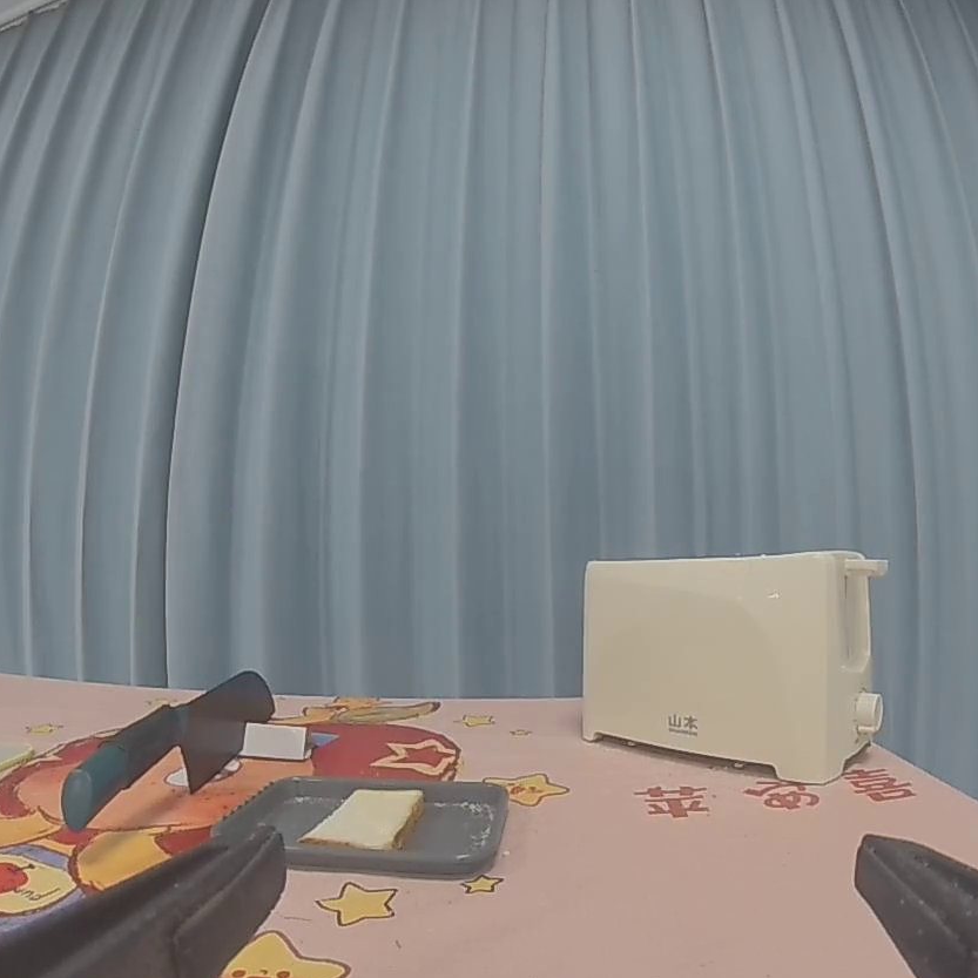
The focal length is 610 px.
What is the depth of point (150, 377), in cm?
118.2
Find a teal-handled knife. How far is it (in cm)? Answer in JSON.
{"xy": [153, 742], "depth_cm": 31.0}
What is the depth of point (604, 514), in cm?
121.8
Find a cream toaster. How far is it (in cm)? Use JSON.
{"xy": [726, 661], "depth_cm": 43.4}
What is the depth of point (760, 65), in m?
1.273
